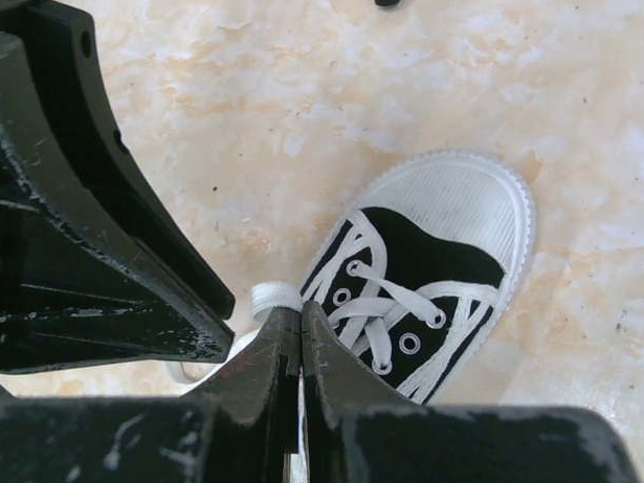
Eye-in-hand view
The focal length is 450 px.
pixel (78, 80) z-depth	136 mm
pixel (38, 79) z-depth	134 mm
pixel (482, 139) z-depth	250 mm
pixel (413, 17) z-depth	277 mm
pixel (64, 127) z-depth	142 mm
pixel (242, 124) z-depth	302 mm
